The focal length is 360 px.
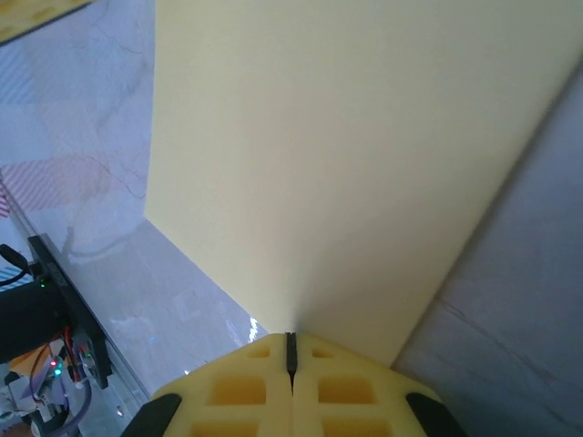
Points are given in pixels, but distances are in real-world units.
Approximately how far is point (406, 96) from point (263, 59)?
0.110ft

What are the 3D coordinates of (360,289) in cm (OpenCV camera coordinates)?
(1.5, 1.4, 7.3)

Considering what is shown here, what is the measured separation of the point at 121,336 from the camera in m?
0.243

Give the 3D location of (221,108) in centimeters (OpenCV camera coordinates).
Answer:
(-1.6, -2.8, 8.9)

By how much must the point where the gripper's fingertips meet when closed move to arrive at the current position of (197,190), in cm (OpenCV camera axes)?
(-2.9, -4.4, 1.7)

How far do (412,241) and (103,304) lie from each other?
9.97 inches

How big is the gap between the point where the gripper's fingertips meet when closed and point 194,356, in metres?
0.077

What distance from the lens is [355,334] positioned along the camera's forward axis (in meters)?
0.078

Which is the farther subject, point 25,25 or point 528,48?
point 25,25

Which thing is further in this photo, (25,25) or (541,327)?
(25,25)

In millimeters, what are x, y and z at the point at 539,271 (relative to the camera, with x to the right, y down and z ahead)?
(35, 7, 49)

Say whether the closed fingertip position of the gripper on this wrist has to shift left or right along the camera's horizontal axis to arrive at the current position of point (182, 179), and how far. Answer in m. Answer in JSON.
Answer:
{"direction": "left", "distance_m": 0.035}

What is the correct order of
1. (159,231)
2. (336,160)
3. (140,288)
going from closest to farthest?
1. (336,160)
2. (159,231)
3. (140,288)

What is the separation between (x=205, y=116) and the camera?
3.76 inches

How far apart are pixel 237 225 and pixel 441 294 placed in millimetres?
57

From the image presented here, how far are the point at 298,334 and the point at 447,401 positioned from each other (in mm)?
37

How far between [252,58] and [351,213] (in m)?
0.039

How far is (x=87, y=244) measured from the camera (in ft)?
0.775

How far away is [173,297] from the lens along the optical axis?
150 millimetres

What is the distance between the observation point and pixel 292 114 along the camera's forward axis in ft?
0.239

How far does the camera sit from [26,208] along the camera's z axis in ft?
1.306

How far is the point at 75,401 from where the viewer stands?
369mm

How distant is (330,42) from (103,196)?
15.7 centimetres

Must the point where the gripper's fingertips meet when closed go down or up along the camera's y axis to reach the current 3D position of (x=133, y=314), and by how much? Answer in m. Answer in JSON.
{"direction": "down", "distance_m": 0.020}

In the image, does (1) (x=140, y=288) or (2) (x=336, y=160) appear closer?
(2) (x=336, y=160)

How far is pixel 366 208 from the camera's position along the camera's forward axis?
0.066 meters

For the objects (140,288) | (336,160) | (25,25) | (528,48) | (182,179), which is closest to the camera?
(528,48)
